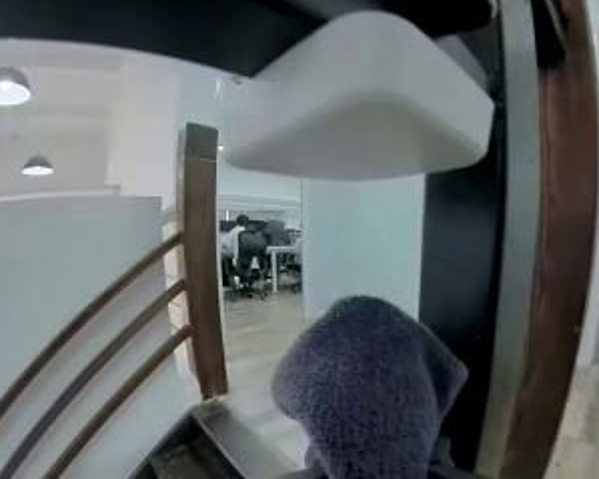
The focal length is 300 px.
- If I'm looking through this camera, how far away is the brown rail at (x=561, y=173), in m? Leave out the unit.
= 0.24
- quick q: pixel (x=217, y=417) farther from cam than pixel (x=207, y=179)? (Y/N)
= N
- Could you check which is nearer to the camera, pixel (x=165, y=405) or pixel (x=563, y=159)?
= pixel (x=563, y=159)
